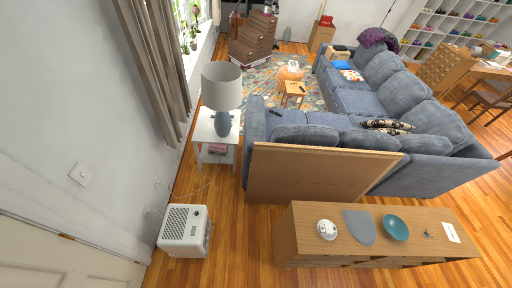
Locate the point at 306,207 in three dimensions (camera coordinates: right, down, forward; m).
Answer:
(0.351, 0.442, 1.297)

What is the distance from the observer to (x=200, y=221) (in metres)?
1.380

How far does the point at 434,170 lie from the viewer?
1.747 m

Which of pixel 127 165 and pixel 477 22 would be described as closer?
pixel 127 165

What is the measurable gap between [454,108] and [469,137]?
2.912 meters

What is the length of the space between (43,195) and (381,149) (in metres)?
2.126

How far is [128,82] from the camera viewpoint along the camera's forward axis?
1128 millimetres

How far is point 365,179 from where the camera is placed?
68.60 inches

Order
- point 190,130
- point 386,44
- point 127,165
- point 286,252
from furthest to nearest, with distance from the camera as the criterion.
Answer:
point 386,44 → point 190,130 → point 286,252 → point 127,165

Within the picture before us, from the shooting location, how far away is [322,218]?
4.140ft

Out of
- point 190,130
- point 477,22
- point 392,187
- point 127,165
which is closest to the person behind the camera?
point 127,165

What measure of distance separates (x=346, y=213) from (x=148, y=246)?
1586 millimetres

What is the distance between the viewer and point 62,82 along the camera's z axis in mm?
714

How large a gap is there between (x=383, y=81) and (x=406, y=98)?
0.592 metres

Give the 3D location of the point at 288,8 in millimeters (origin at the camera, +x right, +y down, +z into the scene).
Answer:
(759, -3166, 4355)

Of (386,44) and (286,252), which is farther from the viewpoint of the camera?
(386,44)

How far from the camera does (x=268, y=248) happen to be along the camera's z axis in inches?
70.47

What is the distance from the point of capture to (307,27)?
4.666 m

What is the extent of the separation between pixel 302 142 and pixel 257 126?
1.754 feet

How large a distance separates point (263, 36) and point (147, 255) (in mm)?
3624

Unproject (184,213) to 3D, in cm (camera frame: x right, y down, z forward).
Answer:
(-53.7, 52.2, 140.0)

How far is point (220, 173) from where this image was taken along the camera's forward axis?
223.1cm

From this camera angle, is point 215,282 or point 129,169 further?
point 215,282
